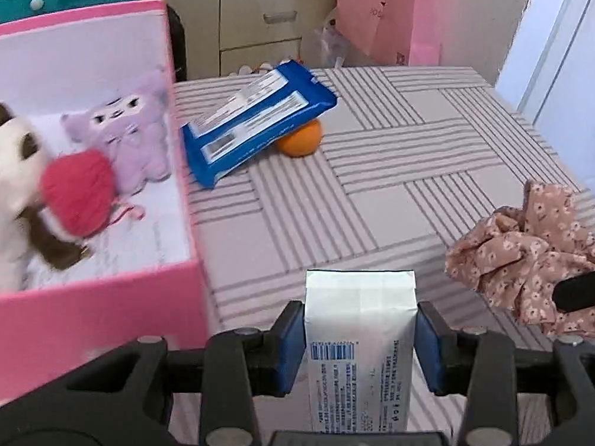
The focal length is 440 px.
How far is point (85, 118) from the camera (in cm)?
32.8
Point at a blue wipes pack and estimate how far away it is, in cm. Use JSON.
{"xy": [256, 121], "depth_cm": 35.0}
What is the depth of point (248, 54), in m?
1.199
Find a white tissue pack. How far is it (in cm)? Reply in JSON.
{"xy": [360, 340], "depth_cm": 14.4}
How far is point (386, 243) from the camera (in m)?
0.341
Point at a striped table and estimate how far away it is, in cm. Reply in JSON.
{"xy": [410, 175], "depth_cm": 40.3}
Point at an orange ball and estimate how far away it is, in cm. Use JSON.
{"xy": [300, 139], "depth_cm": 37.0}
